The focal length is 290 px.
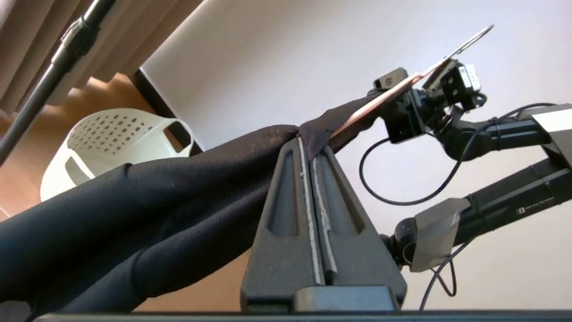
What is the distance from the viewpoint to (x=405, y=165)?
1.36m

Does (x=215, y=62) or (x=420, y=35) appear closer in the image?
(x=420, y=35)

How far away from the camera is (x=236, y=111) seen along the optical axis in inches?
57.71

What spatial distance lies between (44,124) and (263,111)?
88.8 centimetres

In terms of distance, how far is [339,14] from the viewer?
1172 millimetres

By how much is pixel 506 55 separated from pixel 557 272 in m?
0.99

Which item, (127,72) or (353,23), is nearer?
(353,23)

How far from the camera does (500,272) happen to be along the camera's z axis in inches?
53.80

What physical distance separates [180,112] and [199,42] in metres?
0.39

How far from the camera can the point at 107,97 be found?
55.02 inches

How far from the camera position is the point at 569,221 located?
47.20 inches

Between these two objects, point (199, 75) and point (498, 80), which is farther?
point (199, 75)

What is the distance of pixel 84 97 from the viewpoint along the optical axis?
1300mm

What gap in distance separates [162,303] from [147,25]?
108.2 cm

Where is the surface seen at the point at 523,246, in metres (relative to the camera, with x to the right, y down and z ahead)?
(1.080, 0.383, 1.295)

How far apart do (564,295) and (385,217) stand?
0.85 m

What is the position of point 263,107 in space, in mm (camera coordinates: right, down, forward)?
(-101, -262, 1419)

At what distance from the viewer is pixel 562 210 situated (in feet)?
3.91

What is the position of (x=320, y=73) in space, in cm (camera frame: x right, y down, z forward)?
(16.1, -38.7, 128.1)

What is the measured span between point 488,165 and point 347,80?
67.4 centimetres

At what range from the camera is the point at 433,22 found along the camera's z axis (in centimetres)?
109.5
